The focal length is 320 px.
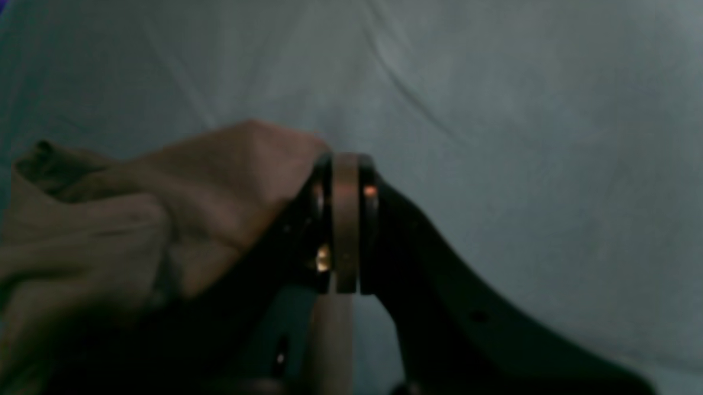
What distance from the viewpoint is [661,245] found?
5.86 inches

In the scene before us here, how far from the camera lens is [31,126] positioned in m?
0.33

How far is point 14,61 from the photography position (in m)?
0.37

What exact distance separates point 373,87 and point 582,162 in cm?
12.8

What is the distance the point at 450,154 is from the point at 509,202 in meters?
0.04

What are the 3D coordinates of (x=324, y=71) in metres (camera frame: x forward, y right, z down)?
(0.228, -0.019, -0.089)

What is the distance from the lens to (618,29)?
0.17 meters

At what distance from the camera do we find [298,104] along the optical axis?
22.9 centimetres

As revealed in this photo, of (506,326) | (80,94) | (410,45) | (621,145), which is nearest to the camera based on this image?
(506,326)

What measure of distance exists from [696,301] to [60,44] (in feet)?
1.82

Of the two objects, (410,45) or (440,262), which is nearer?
(440,262)

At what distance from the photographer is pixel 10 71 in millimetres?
369

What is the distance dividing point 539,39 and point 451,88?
5.6cm

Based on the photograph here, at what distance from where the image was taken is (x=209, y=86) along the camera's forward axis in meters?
0.26

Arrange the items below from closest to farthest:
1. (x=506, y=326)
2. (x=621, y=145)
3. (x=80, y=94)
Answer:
1. (x=506, y=326)
2. (x=621, y=145)
3. (x=80, y=94)

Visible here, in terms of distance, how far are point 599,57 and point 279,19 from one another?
21.7 centimetres

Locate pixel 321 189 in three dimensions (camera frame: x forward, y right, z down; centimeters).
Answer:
(9.4, -0.9, -0.2)

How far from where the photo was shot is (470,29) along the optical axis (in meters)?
0.20

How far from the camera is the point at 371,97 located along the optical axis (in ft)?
0.70

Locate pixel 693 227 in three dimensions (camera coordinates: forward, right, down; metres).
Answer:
(0.147, 0.158, 0.014)

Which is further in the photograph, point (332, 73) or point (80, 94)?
point (80, 94)

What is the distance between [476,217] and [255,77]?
0.19 metres

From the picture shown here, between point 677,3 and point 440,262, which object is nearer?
point 440,262
